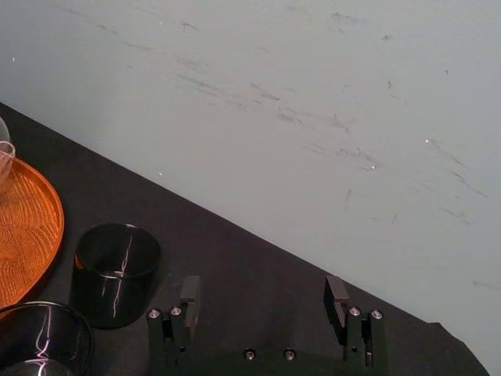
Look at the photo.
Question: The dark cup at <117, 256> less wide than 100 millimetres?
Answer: yes

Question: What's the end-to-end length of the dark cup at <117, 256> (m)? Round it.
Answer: 0.08 metres

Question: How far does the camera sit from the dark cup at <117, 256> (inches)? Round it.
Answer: 11 inches

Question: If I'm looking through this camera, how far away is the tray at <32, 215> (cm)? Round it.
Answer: 31 centimetres

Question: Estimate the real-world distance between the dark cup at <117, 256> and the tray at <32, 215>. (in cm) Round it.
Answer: 11 centimetres

